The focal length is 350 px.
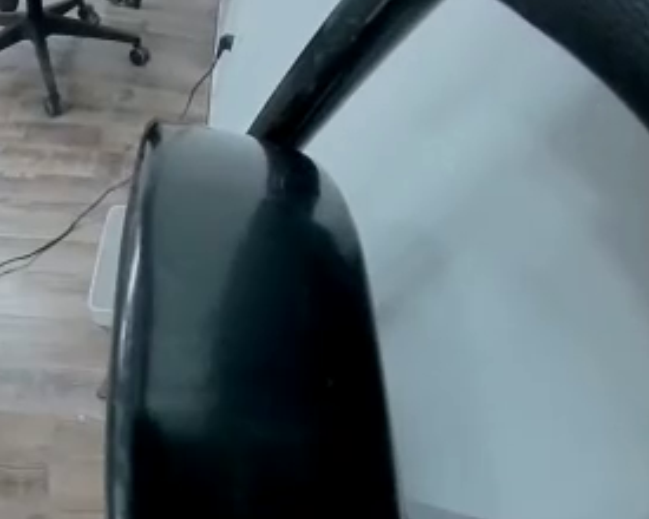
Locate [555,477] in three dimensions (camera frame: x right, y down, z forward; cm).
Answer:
(8.7, 7.6, 10.3)

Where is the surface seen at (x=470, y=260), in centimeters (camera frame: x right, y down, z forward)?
(6.7, -0.1, 16.0)

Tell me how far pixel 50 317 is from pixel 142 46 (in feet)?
3.458

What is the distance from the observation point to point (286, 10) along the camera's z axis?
43.0 cm

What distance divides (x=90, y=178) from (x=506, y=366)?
102.4 cm

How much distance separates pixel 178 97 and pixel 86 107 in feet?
0.961

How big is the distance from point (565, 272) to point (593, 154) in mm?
43

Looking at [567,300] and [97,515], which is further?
[97,515]

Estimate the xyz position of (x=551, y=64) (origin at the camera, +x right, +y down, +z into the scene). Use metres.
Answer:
(0.089, -0.080, 0.126)

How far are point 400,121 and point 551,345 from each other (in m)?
0.157

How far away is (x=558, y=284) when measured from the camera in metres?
0.120

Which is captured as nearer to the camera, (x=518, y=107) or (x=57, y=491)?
(x=518, y=107)

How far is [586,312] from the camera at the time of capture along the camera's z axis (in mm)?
108

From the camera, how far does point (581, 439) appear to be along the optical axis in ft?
0.326

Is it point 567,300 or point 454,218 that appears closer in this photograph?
point 567,300

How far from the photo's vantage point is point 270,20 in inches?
19.58

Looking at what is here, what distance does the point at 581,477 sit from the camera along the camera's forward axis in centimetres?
9.5

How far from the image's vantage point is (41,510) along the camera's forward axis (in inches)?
17.95

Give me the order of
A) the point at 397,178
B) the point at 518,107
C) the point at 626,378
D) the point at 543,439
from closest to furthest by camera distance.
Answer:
the point at 626,378 → the point at 543,439 → the point at 518,107 → the point at 397,178

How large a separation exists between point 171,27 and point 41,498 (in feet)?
5.306

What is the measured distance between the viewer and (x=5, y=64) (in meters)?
0.887

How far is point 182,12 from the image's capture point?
1.349m

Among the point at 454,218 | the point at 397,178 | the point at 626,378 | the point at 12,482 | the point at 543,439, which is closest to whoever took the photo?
the point at 626,378
